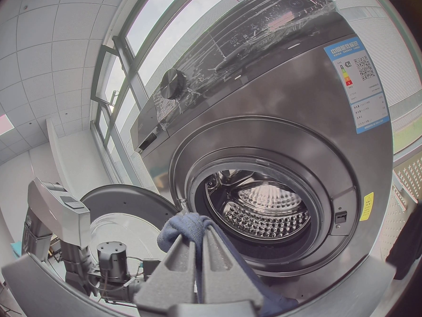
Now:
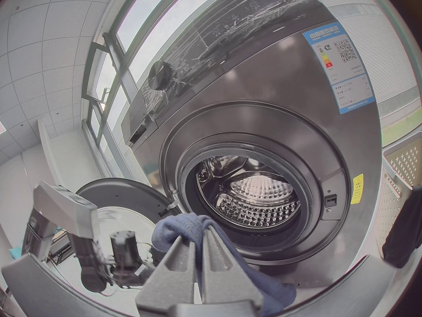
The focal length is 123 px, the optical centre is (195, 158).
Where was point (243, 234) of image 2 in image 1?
[250, 245]
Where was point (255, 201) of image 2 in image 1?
[262, 211]
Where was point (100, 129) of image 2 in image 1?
[108, 130]
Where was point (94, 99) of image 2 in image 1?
[103, 101]
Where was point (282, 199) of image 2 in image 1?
[290, 209]
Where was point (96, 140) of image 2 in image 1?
[104, 141]
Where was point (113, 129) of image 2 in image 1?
[121, 131]
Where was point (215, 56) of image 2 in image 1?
[231, 70]
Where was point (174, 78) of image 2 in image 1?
[188, 87]
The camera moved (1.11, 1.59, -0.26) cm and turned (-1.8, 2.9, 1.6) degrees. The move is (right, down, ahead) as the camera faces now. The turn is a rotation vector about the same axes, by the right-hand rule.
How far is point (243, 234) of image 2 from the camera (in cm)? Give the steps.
In image 1: (250, 245)
Lens distortion: too large to triangulate
Depth by eye ≈ 34.0 cm
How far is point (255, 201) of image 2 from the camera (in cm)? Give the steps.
In image 1: (262, 211)
Lens distortion: too large to triangulate
Depth by eye ≈ 51.5 cm
